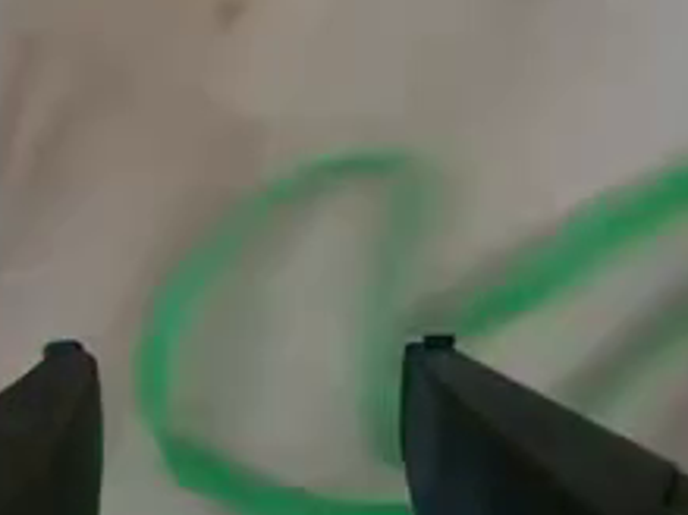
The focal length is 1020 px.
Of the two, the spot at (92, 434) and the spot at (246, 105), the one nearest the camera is the spot at (92, 434).
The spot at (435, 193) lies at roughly 15.0 cm from the camera.
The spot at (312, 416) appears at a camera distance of 16.1 cm.
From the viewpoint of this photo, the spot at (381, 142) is 14.5 cm away.
